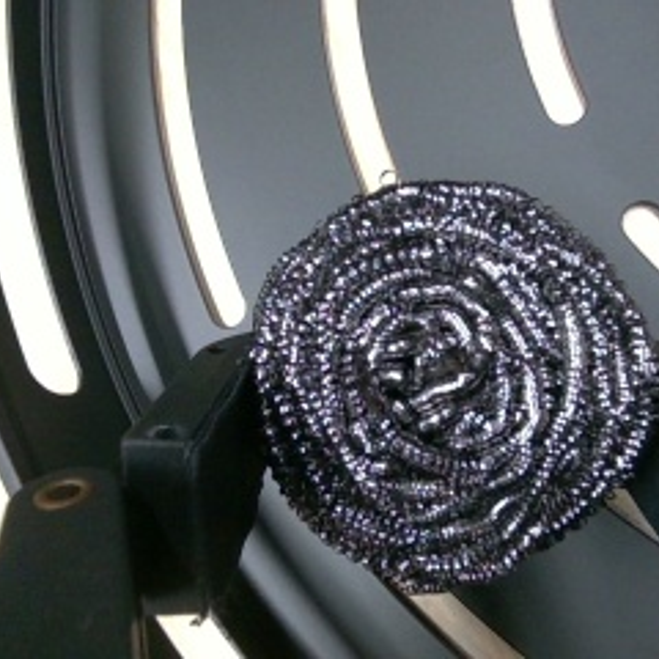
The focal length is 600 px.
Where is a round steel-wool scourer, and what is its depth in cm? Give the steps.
Position in the image: (459, 372)
Opposite edges: (280, 487), (609, 267)
Span in pixels = sqrt((609 - 280)**2 + (487 - 267)**2) = 396 px
True span ~ 4.7 cm
Distance = focal length * true span / span in pixels = 600 * 4.7 / 396 = 7.1 cm
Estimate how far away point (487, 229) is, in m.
0.07
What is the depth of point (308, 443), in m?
0.07
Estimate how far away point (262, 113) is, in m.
0.13
